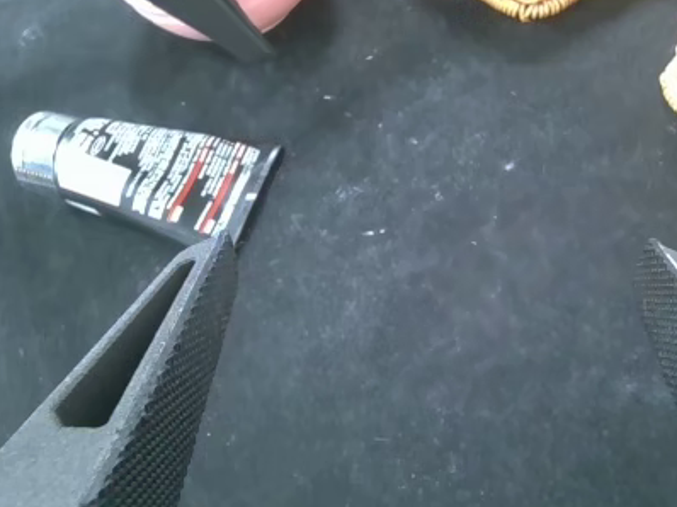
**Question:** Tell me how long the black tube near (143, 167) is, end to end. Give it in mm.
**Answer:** 128mm.

